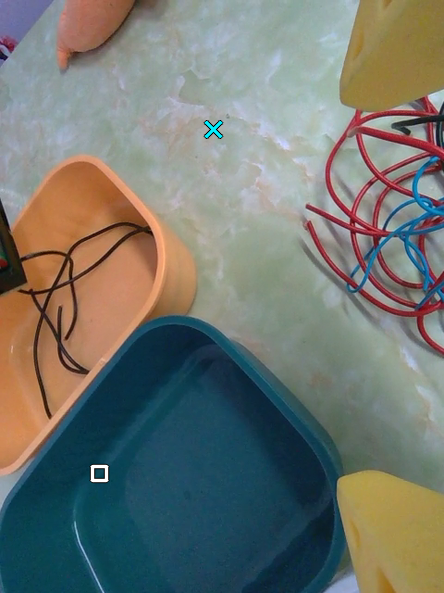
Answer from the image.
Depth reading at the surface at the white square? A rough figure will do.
It's about 30 centimeters away.
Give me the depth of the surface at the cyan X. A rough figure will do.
The depth is 31 centimeters.
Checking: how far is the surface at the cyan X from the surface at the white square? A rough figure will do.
They're about 31 centimeters apart.
